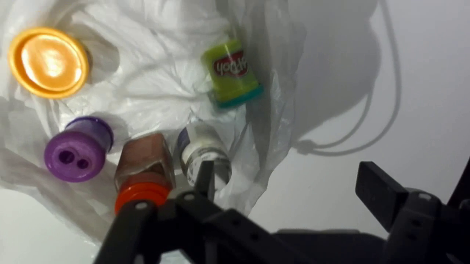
> the green tub at pixel [232, 73], width
(Unit: m)
0.038 meters
> Along its longest axis, how long is the green tub at pixel [232, 73]? (Unit: m)
0.058 meters
> I want to know how far the orange-lidded tub at pixel [50, 63] is from the green tub at pixel [232, 73]. (Unit: m)
0.143 meters
> Is the green tub at pixel [232, 73] or the orange-lidded tub at pixel [50, 63] the nearer one?
The orange-lidded tub
